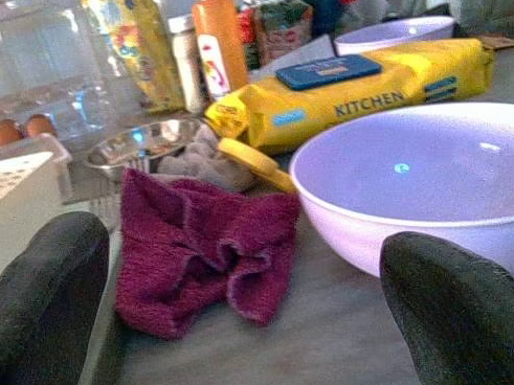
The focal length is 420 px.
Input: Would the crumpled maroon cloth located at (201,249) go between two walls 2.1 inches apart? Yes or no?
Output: No.
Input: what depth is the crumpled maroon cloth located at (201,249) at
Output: 24.1 centimetres.
